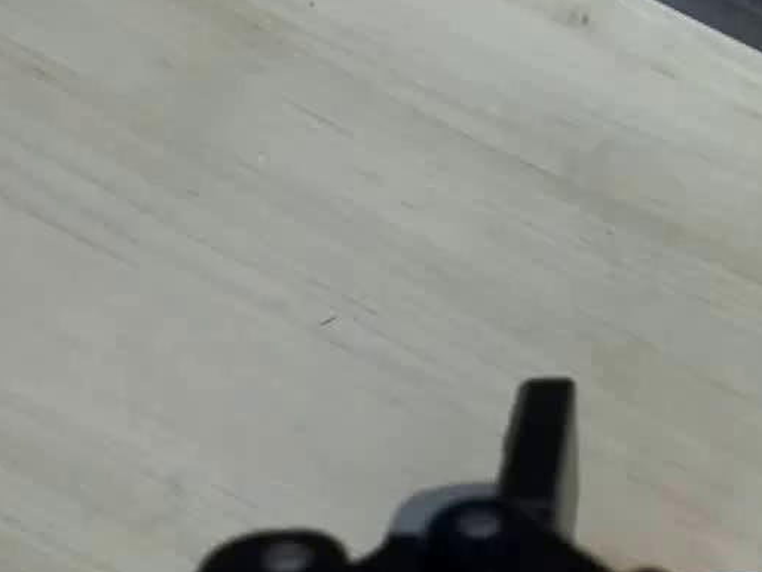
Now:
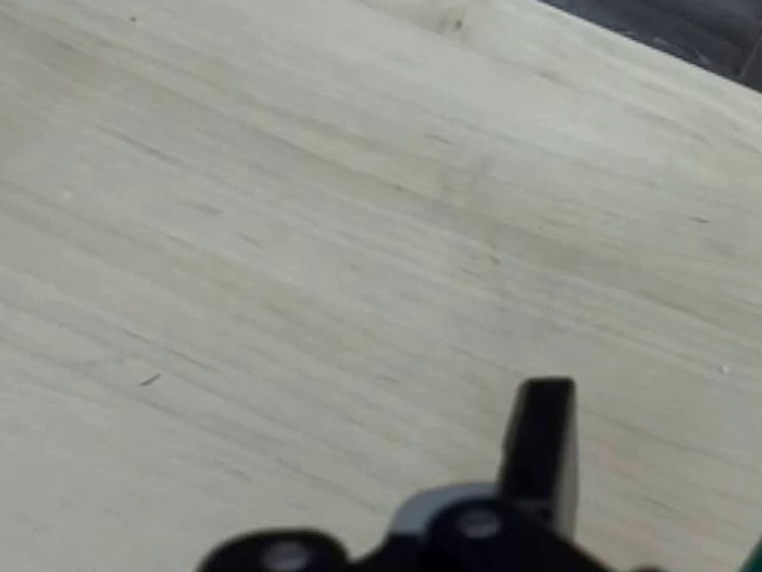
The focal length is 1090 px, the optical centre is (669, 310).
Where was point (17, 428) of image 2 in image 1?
[224, 353]
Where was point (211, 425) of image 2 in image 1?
[377, 361]
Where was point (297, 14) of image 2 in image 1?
[448, 4]
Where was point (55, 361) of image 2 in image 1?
[253, 300]
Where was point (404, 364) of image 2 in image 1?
[533, 319]
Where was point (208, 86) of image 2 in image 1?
[374, 68]
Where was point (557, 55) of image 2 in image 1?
[669, 51]
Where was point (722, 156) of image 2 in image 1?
out of view
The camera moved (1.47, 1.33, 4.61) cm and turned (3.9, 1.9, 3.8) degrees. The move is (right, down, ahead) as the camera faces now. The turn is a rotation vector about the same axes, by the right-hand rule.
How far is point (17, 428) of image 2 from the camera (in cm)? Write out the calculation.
Same point in image 1: (224, 353)
Lens distortion: small
With the camera's turn undone = (224, 353) rotated by (-3.9, -1.9, -3.8) degrees = (185, 460)
Shift in x = 185 - 17 = 168 px
Pixels from centre = 185 - 669 = -484 px
Depth = (focal length * move right - pixels from centre * move ahead) / shift = (1090 * 1.47 - (-484) * 4.61) / 168 = (1602.3 - (-2231.24)) / 168 = 3833.54 / 168 = 22.8 cm
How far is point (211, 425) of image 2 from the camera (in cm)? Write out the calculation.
Same point in image 1: (377, 361)
Lens distortion: small
With the camera's turn undone = (377, 361) rotated by (-3.9, -1.9, -3.8) degrees = (343, 457)
Shift in x = 343 - 211 = 132 px
Pixels from centre = 343 - 669 = -326 px
Depth = (focal length * move right - pixels from centre * move ahead) / shift = (1090 * 1.47 - (-326) * 4.61) / 132 = (1602.3 - (-1502.86)) / 132 = 3105.16 / 132 = 23.5 cm
